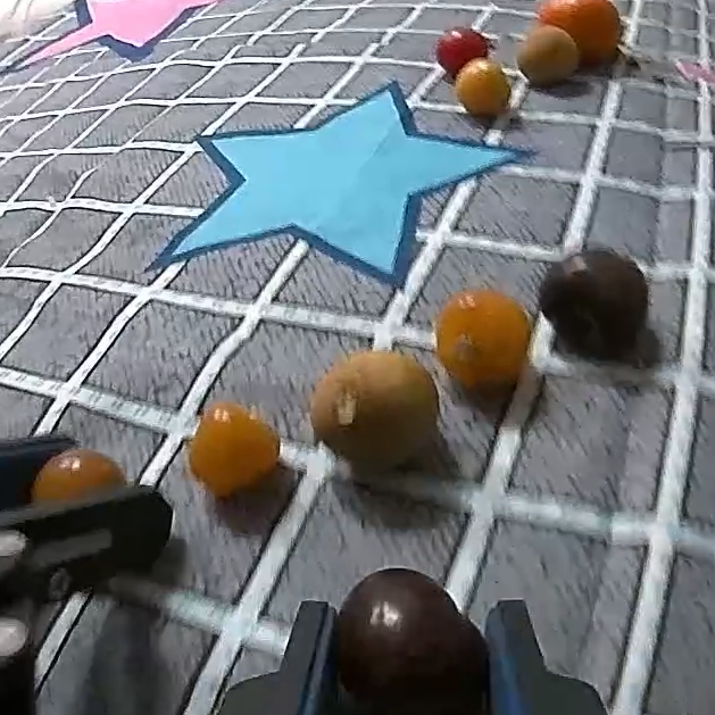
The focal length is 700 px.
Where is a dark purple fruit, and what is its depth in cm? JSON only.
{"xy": [592, 297], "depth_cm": 15.7}
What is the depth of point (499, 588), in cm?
13.5
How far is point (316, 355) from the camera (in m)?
0.178
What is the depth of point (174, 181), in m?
0.240
